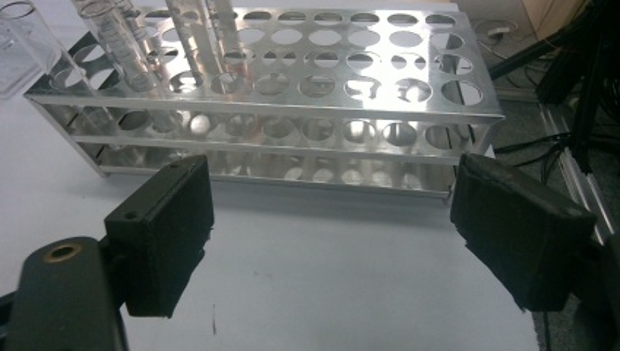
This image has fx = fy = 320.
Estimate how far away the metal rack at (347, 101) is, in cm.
16.7
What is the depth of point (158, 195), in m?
0.07
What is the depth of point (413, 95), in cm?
15.6
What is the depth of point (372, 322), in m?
0.16
